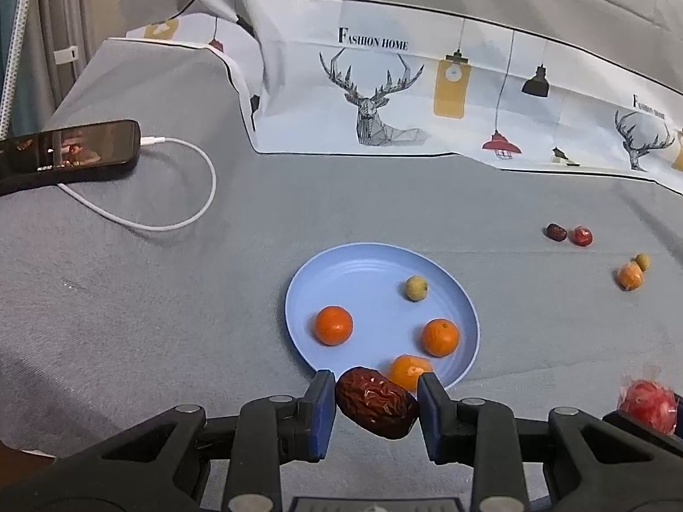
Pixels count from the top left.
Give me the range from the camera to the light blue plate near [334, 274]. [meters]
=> around 0.462 meters
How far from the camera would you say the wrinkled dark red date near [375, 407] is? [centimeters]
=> around 13.4 centimeters
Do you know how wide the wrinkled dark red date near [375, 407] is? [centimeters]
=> around 1.8 centimeters
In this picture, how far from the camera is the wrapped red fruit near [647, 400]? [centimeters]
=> around 15.6 centimeters
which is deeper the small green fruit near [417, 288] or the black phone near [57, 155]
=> the small green fruit
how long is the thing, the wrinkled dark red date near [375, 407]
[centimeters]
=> around 2.9 centimeters
